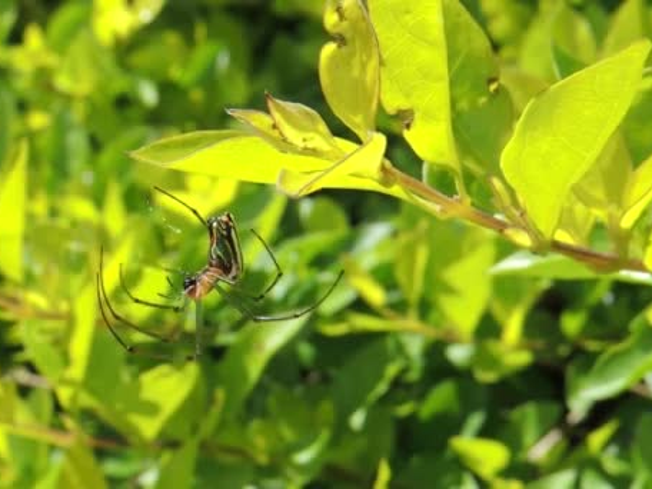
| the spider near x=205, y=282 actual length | 3cm |
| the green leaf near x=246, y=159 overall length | 3cm |
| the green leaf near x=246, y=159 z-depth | 20cm |
